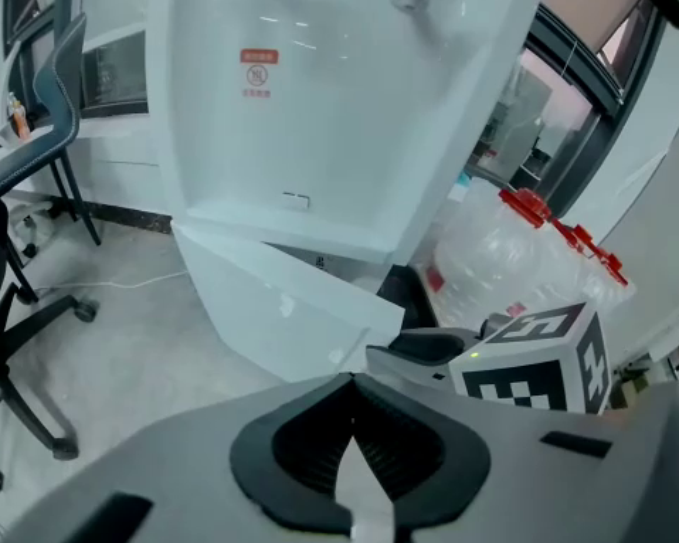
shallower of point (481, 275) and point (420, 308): point (481, 275)
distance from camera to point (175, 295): 0.560 metres
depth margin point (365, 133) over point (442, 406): 0.107 metres
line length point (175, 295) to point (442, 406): 0.728 metres
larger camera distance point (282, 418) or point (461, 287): point (461, 287)
